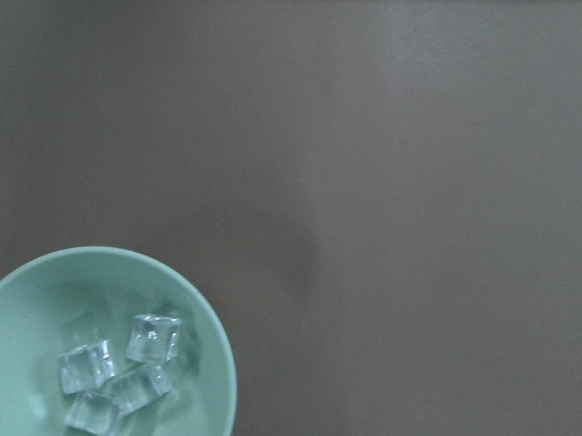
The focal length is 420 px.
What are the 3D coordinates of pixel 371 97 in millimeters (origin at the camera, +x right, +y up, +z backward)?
(50, 76, -268)

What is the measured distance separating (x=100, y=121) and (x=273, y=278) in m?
0.15

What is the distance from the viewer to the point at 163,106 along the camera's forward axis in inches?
10.45

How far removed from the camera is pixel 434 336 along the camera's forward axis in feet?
0.83

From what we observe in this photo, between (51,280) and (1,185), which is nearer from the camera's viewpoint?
(51,280)

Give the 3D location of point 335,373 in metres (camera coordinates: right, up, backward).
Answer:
(0.026, -0.094, -0.252)

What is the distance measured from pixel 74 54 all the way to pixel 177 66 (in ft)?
0.22

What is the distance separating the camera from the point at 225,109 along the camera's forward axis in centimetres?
26.6

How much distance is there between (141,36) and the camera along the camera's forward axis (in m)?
0.27

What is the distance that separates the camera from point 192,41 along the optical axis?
27.0 centimetres

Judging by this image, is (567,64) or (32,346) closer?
(32,346)

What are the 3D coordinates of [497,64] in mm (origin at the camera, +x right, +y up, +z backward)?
(133, 98, -271)

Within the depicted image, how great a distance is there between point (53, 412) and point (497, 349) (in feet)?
0.86

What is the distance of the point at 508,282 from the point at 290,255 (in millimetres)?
135

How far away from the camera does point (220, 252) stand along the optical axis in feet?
0.84

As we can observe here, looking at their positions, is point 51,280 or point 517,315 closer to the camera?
point 51,280

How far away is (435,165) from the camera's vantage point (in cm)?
26.4

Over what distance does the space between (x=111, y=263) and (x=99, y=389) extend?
3.17 inches

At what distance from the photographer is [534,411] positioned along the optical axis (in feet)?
0.82

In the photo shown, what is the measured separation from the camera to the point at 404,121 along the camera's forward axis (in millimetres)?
266

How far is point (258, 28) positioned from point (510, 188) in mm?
189
